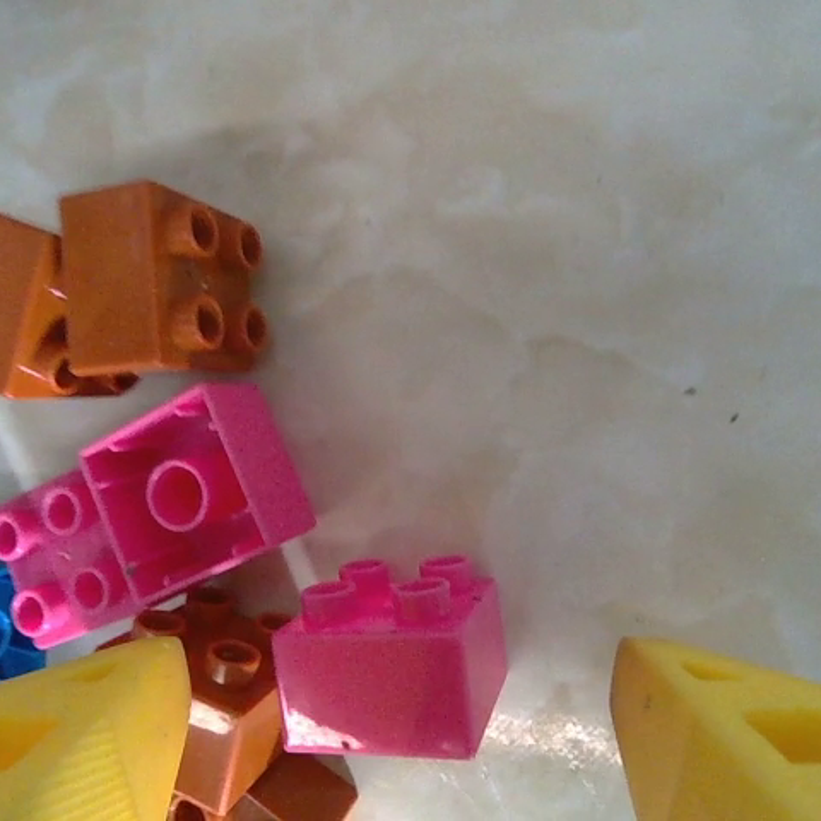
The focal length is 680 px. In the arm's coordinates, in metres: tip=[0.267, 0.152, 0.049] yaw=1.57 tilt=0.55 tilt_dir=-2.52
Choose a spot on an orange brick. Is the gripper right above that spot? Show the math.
Orange brick: at (240, 708)
Going straight down, the gripper lands at: (416, 655)
Error right in the image ≈ -0.031 m
Error up in the image ≈ -0.014 m
Image right, in the arm's axes = (cos(yaw), sin(yaw)) = (cos(1.57), sin(1.57)) = (0.001, 1.000)
Image up, in the arm's axes = (-sin(yaw), cos(yaw)) = (-1.000, 0.001)
Move = error right × image right + error up × image up = -0.031 × (0.001, 1.000) + (-0.014) × (-1.000, 0.001) = (0.014, -0.031) m
New position = tip + move = (0.267, 0.152) + (0.014, -0.031) = (0.281, 0.121) m
Distance to move = √(0.014² + (-0.031)²) = 0.034 m
Lined up (within 0.02 m)? 0.034 ≥ 0.02, so no
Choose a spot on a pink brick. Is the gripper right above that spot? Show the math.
Pink brick: at (389, 657)
Going straight down, the gripper lands at: (416, 655)
Error right in the image ≈ -0.004 m
Error up in the image ≈ -0.001 m
Image right, in the arm's axes = (cos(yaw), sin(yaw)) = (cos(1.57), sin(1.57)) = (0.001, 1.000)
Image up, in the arm's axes = (-sin(yaw), cos(yaw)) = (-1.000, 0.001)
Move = error right × image right + error up × image up = -0.004 × (0.001, 1.000) + (-0.001) × (-1.000, 0.001) = (0.001, -0.004) m
New position = tip + move = (0.267, 0.152) + (0.001, -0.004) = (0.268, 0.148) m
Distance to move = √(0.001² + (-0.004)²) = 0.004 m
Lined up (within 0.02 m)? 0.004 < 0.02, so yes
